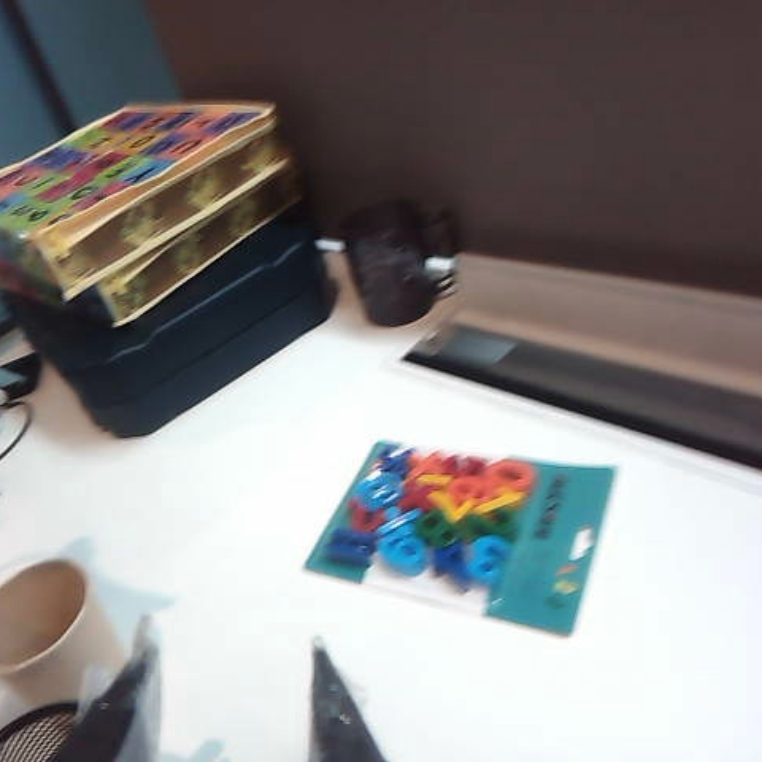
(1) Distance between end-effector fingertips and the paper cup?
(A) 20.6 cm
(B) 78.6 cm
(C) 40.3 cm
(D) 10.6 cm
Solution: (C)
